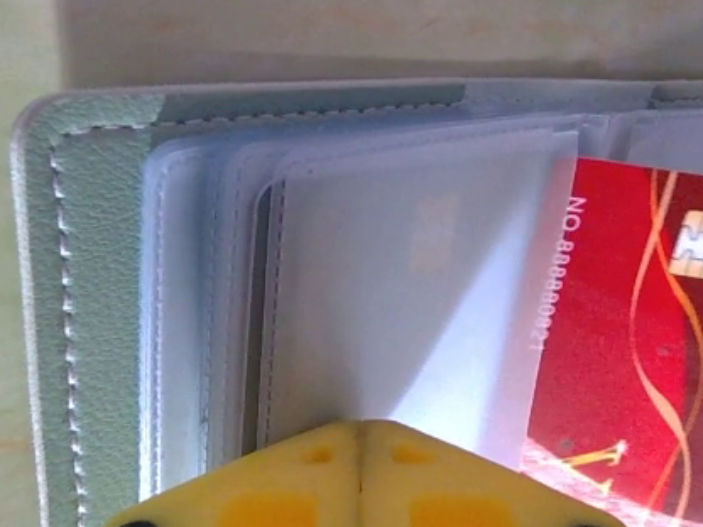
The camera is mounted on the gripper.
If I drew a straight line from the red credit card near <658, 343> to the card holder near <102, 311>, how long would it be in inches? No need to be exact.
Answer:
Straight line: 3 inches.
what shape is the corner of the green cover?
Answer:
it's a rounded corner.
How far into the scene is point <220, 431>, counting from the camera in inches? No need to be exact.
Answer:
Roughly 3 inches from the viewpoint.
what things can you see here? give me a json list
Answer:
["green card holder", "clear plastic sleeves", "red card", "yellow gripper fingers", "light tabletop"]
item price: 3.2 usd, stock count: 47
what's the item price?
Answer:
3.2 usd
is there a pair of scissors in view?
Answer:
no, there isn't
